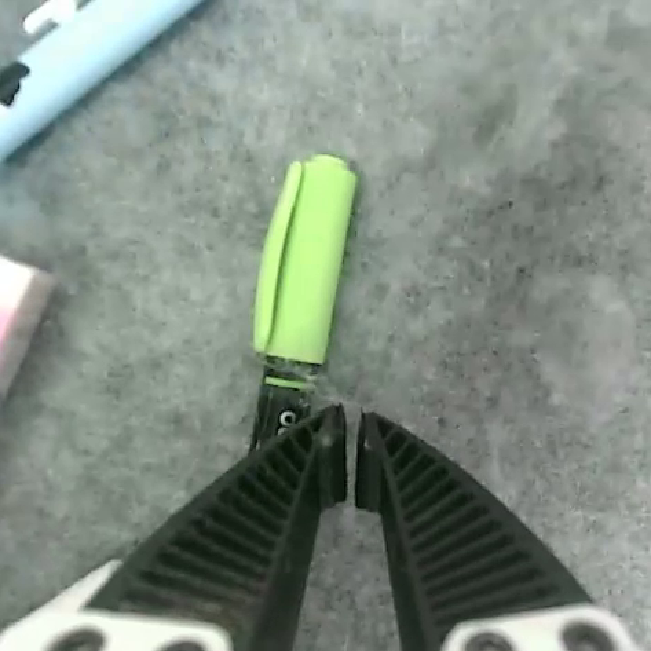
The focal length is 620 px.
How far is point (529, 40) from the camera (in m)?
0.140
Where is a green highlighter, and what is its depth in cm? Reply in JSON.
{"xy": [303, 251], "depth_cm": 11.9}
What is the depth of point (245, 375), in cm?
12.6
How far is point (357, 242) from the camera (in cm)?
13.2
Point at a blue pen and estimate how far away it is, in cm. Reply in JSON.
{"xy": [92, 37], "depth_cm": 11.1}
